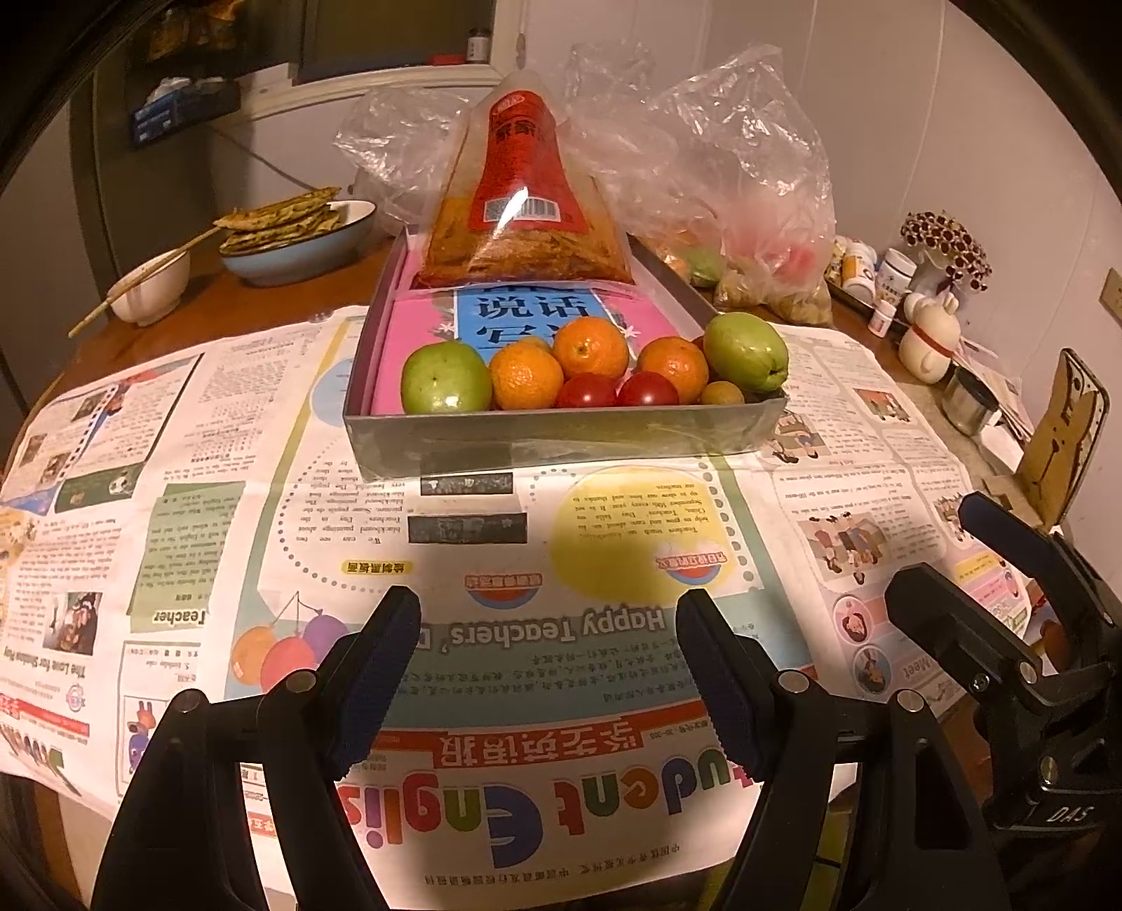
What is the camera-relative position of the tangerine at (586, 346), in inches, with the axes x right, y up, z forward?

(0.7, 2.7, 8.3)

